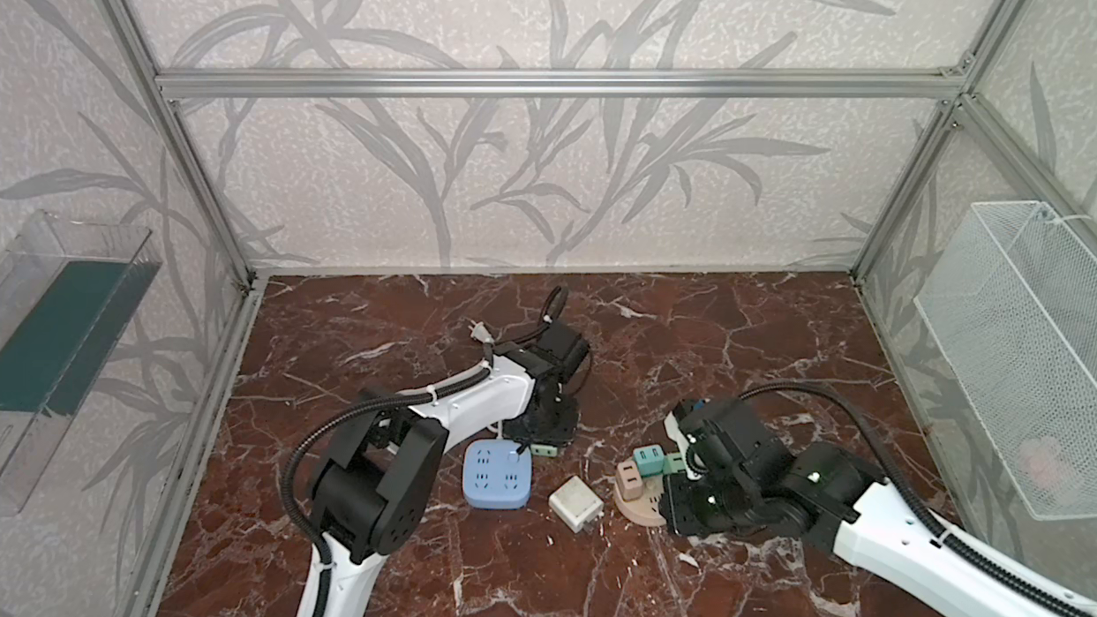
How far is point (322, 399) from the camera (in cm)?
106.7
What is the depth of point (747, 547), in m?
0.903
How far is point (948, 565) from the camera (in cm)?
47.3
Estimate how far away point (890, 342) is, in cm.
119.1
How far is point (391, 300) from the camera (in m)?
1.208
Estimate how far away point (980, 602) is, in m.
0.455
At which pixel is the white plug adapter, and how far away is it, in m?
(574, 500), 0.915 m
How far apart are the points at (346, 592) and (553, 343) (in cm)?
38.2
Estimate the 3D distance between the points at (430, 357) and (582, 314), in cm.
28.3
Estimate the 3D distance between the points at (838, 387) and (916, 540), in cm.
63.0
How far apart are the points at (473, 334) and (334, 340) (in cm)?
24.6
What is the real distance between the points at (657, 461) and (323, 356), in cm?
59.2
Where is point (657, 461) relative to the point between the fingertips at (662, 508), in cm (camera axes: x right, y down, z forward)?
1.8, -3.5, 11.3
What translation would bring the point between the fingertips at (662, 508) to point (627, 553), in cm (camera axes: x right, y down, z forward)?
-2.5, 9.0, 10.7
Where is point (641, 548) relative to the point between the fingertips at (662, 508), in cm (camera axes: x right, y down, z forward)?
-0.6, 8.6, 11.3
